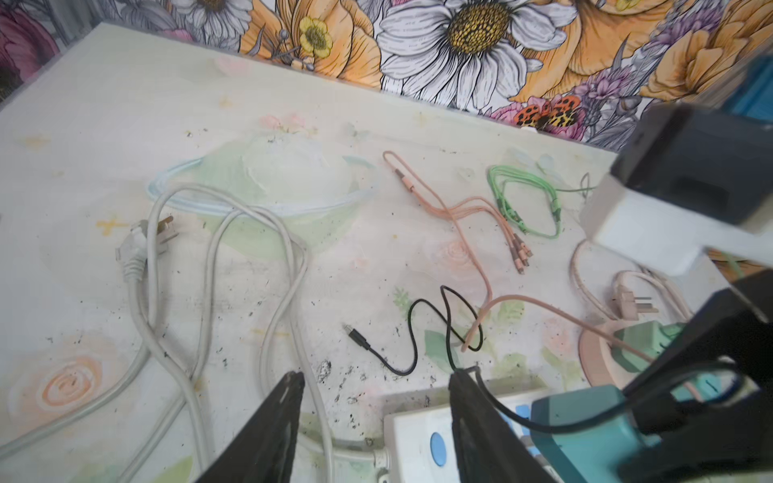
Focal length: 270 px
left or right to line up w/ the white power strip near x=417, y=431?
right
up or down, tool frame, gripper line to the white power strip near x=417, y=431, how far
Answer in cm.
down: 14.3 centimetres
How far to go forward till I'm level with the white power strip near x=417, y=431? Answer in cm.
6.5 centimetres
